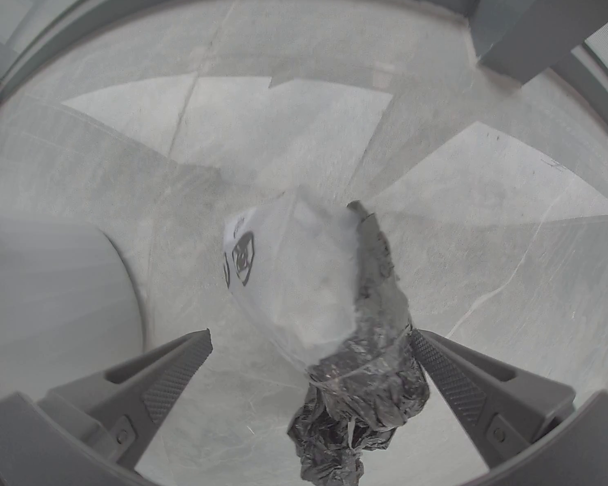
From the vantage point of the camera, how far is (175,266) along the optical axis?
0.163 meters

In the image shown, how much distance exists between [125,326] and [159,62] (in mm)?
260

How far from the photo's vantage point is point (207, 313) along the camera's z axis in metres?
0.163

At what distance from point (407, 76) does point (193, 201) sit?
0.207 metres

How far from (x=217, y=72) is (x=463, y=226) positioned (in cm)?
24.6

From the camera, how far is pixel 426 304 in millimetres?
149

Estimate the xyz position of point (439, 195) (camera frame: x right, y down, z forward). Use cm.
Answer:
(10.4, -3.5, 14.3)

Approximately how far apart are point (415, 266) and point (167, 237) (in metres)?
0.200

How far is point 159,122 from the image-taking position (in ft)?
0.507

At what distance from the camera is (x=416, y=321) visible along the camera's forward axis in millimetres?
150

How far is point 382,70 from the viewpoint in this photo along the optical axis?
13.8 centimetres

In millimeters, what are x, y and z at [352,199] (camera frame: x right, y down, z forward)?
(35, -31, 149)

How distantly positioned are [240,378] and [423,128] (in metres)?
0.258

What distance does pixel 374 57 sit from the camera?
0.138 metres

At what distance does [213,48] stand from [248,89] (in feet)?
0.240

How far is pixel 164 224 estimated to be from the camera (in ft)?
0.530

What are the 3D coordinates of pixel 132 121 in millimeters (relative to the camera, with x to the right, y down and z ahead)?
(-173, -118, 156)

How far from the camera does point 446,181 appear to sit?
142mm
